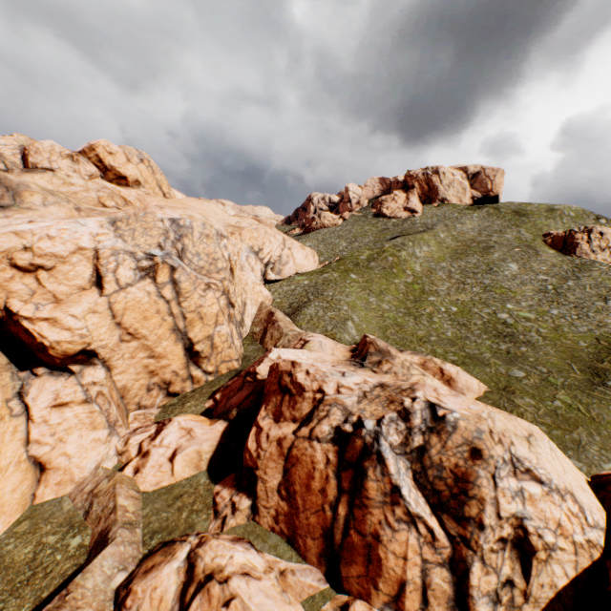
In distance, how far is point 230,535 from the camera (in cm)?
1473

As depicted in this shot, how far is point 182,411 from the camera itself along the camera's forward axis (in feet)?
78.2

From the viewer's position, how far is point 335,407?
16.3 metres

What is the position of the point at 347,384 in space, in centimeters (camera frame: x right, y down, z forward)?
(244, 463, 1795)

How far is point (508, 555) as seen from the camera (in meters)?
11.8

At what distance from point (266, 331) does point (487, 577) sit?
84.5 ft

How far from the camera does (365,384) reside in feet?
60.1

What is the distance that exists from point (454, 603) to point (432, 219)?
251 feet

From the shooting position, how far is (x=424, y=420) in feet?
49.2

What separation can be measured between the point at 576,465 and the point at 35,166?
56.9 meters

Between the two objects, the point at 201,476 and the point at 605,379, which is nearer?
the point at 201,476

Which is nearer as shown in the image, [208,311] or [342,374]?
[342,374]

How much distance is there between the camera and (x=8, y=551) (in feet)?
46.9

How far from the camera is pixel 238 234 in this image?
42.8 m

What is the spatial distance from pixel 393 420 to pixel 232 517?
949cm

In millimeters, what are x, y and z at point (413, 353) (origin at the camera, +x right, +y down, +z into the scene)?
(10098, 4493, 28469)

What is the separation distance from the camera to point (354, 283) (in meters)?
43.8

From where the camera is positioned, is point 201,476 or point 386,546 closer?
point 386,546

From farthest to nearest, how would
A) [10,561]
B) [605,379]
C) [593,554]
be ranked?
1. [605,379]
2. [10,561]
3. [593,554]

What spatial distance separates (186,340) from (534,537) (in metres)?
24.1

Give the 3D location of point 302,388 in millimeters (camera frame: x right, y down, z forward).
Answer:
(-202, 4997, 18484)

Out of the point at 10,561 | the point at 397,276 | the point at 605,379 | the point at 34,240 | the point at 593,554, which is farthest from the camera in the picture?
the point at 397,276

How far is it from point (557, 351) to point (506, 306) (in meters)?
11.2
